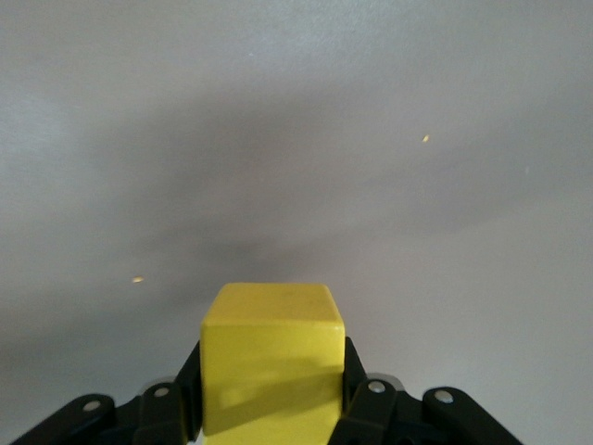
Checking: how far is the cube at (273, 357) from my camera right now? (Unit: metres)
0.124 m
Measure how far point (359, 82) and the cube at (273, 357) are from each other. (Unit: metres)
0.180 m
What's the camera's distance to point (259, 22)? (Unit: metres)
0.215 m
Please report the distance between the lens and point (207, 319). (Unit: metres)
0.126 m
